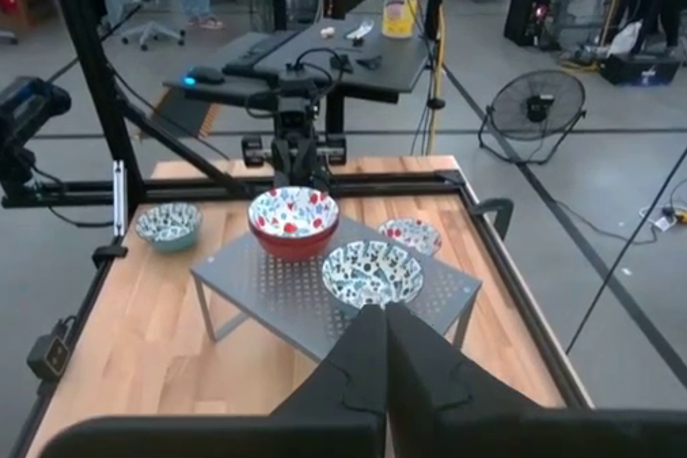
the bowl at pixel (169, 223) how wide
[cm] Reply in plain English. Maybe 11.3 cm.
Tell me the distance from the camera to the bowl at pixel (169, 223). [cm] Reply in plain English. It's 87.4 cm away.
